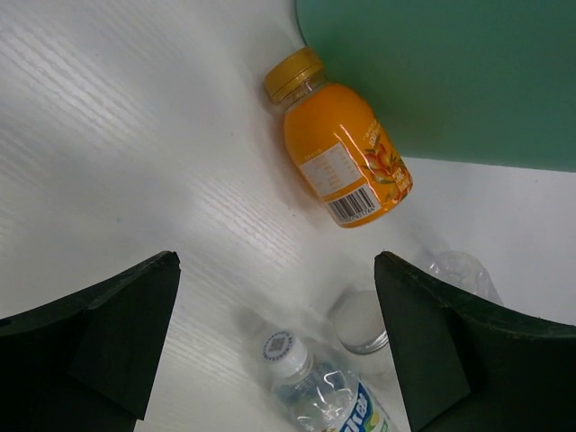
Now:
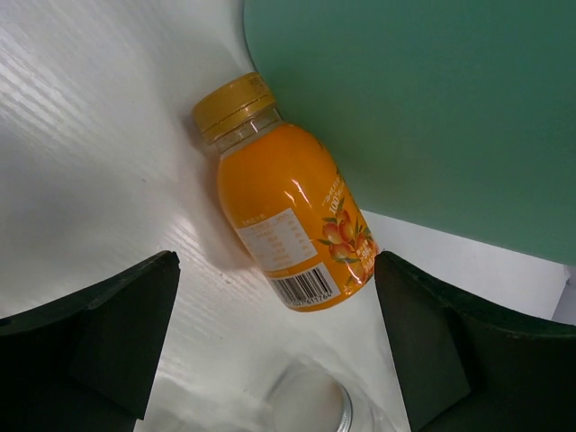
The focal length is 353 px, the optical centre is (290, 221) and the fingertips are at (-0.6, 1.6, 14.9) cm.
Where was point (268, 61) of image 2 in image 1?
[316, 37]
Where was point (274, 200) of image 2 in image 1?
[326, 139]
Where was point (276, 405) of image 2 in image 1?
[336, 319]
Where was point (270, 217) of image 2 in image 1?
[325, 150]
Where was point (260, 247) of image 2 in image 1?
[318, 176]
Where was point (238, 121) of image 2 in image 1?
[297, 83]
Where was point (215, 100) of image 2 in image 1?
[280, 70]
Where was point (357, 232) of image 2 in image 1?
[392, 161]
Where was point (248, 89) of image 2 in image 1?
[304, 59]
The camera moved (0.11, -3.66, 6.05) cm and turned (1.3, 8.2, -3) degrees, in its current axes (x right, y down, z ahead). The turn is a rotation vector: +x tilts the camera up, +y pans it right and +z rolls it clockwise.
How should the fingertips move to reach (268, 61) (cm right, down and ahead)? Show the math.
In image 1: (316, 37)
Lens distortion: small, but the shift is too small to rely on once the turn is undone
Depth by eye: about 18.1 cm
Right of the camera = (x - centre x) * depth / focal length = (268 - 290) * 18.1 / 353 = -1.1 cm
Down from the camera = (y - centre y) * depth / focal length = (61 - 221) * 18.1 / 353 = -8.2 cm
Offset = (right, down, depth) - fingertips = (-1.1, -8.2, 18.1) - (-0.6, 1.6, 14.9) = (-0.5, -9.8, 3.2) cm
If I closed now, would that point be between the fingertips? no
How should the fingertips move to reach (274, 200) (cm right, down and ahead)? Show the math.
In image 1: (326, 139)
Lens distortion: small
With the camera's turn undone = (326, 139) rotated by (-1.3, -8.2, 3) degrees = (279, 148)
Disparity in y = 148 - 200 = -52 px
Pixels from centre = 148 - 221 = -73 px
Depth = (focal length * move down - pixels from centre * move ahead) / disparity = (353 * (-3.66) - (-73) * 6.05) / (-52) = (-1291.98 - (-441.65)) / (-52) = -850.33 / (-52) = 16.4 cm
Right of the camera = (x - centre x) * depth / focal length = (274 - 290) * 16.4 / 353 = -0.7 cm
Down from the camera = (y - centre y) * depth / focal length = (200 - 221) * 16.4 / 353 = -1.0 cm
Offset = (right, down, depth) - fingertips = (-0.7, -1.0, 16.4) - (-0.6, 1.6, 14.9) = (-0.1, -2.6, 1.5) cm
If I closed now, would that point be between the fingertips? no
